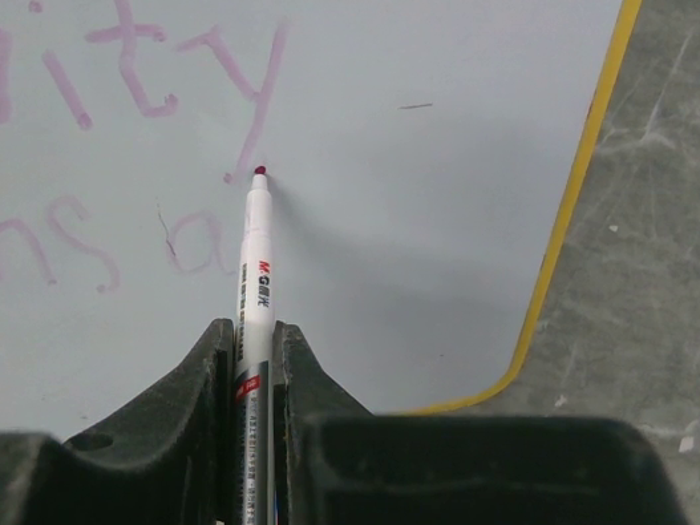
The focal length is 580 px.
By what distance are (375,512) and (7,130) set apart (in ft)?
0.540

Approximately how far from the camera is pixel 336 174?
0.196m

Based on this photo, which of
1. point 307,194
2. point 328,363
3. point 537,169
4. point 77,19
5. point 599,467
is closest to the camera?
point 599,467

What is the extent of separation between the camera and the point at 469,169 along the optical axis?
211mm

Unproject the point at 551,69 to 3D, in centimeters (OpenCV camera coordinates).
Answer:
(6.5, -6.3, 19.7)

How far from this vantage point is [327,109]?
181 mm

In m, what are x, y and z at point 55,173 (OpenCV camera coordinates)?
(-0.090, -0.027, 0.166)

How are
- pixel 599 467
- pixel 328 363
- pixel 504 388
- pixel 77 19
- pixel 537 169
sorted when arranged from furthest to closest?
pixel 504 388 → pixel 328 363 → pixel 537 169 → pixel 77 19 → pixel 599 467

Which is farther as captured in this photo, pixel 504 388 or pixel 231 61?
pixel 504 388

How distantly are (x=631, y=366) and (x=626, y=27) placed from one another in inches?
9.02

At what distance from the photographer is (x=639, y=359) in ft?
1.194

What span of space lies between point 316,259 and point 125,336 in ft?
0.260

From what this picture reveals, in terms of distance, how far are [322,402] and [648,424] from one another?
323mm

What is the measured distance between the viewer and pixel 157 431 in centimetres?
7.9

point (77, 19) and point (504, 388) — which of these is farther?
point (504, 388)

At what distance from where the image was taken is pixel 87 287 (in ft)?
0.638

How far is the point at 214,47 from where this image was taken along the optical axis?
0.159 metres

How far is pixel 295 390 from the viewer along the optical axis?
99mm

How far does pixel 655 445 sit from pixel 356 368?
0.202m

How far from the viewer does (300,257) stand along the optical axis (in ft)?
0.700

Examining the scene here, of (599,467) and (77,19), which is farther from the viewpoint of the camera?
(77,19)

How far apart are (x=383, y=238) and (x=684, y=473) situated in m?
0.257

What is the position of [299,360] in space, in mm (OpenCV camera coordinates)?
(-10, 20, 116)
